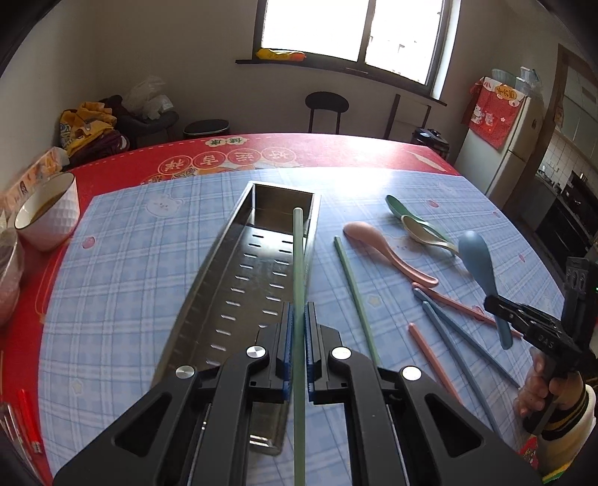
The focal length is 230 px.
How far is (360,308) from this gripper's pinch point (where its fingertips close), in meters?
0.12

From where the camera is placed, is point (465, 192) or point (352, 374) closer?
point (352, 374)

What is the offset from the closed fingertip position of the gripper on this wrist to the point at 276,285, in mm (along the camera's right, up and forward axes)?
(-21, -3, 106)

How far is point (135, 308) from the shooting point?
0.19 meters

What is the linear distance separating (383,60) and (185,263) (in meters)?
1.74

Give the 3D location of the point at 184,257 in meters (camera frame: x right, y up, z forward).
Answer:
(-0.132, -0.010, 0.245)

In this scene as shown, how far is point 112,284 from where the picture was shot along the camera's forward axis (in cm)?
20.2

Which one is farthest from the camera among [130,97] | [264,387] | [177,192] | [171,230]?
[130,97]

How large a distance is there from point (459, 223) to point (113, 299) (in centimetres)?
56.9

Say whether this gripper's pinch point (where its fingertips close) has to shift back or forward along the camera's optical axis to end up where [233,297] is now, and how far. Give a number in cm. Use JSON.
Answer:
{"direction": "forward", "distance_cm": 8.9}

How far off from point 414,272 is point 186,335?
0.26 meters

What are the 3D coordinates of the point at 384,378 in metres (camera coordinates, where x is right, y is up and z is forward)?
(0.033, -0.049, 0.072)

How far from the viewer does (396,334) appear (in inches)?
8.26

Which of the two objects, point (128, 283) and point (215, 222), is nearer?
point (128, 283)

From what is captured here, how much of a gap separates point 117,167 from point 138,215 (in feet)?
0.78

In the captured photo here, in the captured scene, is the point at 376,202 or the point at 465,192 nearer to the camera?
the point at 376,202

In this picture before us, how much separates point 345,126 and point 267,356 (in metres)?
1.51

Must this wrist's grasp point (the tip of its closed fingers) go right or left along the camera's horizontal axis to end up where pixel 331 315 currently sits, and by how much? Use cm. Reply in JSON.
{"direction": "right", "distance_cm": 3.4}

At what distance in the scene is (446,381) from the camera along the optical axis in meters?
0.17

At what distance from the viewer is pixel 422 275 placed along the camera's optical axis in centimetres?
25.7

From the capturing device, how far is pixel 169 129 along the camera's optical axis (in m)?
0.97

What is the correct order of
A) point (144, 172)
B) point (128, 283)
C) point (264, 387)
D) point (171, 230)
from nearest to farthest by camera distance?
point (264, 387) < point (128, 283) < point (171, 230) < point (144, 172)

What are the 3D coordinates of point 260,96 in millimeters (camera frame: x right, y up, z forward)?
(-198, 815, 1028)

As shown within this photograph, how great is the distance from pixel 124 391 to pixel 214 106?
1.26m

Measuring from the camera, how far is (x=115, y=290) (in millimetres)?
198

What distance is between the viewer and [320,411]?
15.4cm

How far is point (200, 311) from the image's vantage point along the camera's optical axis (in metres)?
0.19
